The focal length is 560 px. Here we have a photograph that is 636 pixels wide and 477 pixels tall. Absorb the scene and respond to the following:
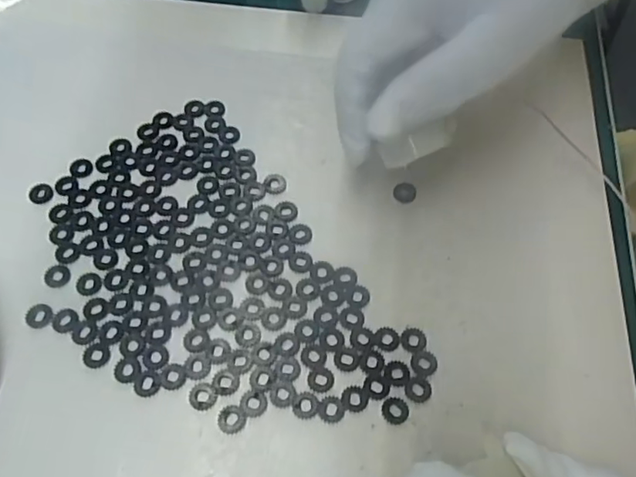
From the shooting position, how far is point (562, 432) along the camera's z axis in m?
0.217

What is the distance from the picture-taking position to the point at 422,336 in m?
0.236

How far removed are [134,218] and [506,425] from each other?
0.183 meters

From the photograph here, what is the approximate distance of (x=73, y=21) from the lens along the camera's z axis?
1.065ft

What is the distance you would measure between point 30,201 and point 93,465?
0.415 ft

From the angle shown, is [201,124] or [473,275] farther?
[201,124]

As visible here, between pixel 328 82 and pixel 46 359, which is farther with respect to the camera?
pixel 328 82

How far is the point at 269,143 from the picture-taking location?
0.284 meters

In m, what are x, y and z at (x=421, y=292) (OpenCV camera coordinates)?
(0.045, 0.024, 0.247)

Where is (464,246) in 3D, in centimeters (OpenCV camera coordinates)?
(6.7, 0.4, 25.8)

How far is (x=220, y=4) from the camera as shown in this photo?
1.088 feet

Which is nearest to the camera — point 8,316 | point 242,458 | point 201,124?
point 242,458

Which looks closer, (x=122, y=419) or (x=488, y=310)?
(x=122, y=419)

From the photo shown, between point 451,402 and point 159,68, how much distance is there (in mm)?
227

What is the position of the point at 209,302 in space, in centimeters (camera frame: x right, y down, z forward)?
(-4.7, 2.8, 24.3)

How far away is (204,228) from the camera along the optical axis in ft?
0.852

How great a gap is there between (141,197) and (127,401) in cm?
9.6

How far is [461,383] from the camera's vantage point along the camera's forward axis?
227mm

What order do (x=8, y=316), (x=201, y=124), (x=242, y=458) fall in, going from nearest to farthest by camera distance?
(x=242, y=458)
(x=8, y=316)
(x=201, y=124)

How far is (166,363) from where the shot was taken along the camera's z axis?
0.229 metres

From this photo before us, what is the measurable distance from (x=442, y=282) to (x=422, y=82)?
86 mm

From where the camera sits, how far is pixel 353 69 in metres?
0.235

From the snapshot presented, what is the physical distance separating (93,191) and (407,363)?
0.542 feet
